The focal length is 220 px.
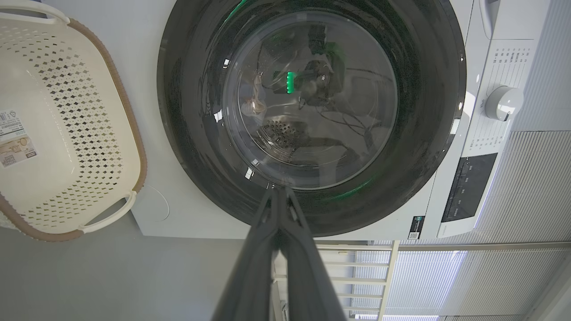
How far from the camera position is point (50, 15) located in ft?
0.86

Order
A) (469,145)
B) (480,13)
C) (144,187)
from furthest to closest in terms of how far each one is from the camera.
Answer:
(144,187) > (469,145) > (480,13)

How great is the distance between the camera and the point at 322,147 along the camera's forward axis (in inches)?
15.27

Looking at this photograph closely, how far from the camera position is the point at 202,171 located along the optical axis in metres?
0.38

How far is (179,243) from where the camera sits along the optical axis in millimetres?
706

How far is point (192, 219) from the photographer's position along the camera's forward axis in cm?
48.8

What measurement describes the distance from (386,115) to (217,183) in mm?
305

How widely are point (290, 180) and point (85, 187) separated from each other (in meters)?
0.37

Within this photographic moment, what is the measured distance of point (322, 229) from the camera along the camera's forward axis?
0.40 metres

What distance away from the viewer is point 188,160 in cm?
37.3

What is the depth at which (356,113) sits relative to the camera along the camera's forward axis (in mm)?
355

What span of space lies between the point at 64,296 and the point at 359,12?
0.67m

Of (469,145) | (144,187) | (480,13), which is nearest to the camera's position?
(480,13)

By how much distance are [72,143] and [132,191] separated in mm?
155

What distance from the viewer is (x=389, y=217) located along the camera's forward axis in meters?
0.43

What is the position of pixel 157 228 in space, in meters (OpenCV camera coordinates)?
(-0.302, 0.176, 0.513)

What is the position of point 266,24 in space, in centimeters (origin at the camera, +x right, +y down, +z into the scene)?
(-2.5, -19.6, 32.2)

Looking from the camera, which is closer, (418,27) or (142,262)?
(418,27)

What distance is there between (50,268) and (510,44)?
796 millimetres

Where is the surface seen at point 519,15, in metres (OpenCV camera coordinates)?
(0.314, -0.186, 0.265)

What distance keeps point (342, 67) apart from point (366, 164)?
166 mm

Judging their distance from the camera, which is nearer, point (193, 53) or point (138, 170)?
point (193, 53)
